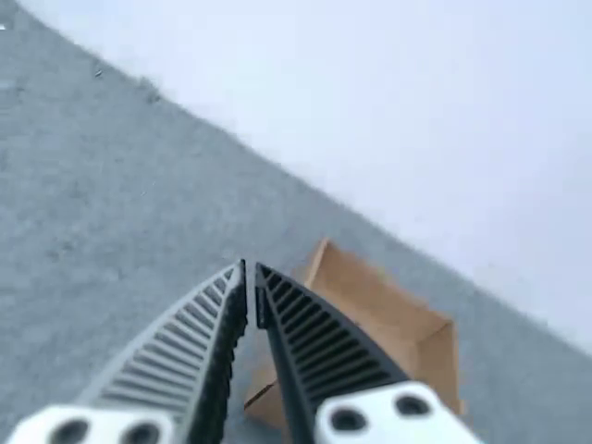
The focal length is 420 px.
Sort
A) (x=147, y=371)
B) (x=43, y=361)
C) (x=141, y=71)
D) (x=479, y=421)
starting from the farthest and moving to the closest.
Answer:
(x=141, y=71), (x=479, y=421), (x=43, y=361), (x=147, y=371)

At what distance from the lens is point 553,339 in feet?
1.940

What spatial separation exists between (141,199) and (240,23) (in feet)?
0.860

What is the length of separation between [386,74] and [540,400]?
42.7 cm

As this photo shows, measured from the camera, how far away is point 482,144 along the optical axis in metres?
0.517

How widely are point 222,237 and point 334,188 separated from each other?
9.15 inches

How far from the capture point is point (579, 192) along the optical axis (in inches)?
20.13

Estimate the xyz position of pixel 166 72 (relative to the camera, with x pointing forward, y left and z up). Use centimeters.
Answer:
(59.4, 18.2, 21.7)

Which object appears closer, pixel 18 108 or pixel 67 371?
pixel 67 371

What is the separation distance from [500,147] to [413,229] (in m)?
0.162

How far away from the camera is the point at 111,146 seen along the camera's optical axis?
0.455 metres

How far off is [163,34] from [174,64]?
0.039 metres

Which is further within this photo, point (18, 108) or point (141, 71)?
point (141, 71)

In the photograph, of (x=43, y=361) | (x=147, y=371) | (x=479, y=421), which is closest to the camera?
(x=147, y=371)

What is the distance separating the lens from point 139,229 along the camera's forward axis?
1.281 feet

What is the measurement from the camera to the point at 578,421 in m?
0.498

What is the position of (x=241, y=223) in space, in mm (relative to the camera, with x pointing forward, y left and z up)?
(461, 59, 3)

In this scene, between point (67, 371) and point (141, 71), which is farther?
point (141, 71)

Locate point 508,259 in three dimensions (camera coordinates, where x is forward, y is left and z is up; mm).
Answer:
(585, -297, -47)

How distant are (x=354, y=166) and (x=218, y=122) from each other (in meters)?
0.207

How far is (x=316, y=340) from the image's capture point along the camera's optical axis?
9.8 cm

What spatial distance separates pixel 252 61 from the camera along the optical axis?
1.791 feet

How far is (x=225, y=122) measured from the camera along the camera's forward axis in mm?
604
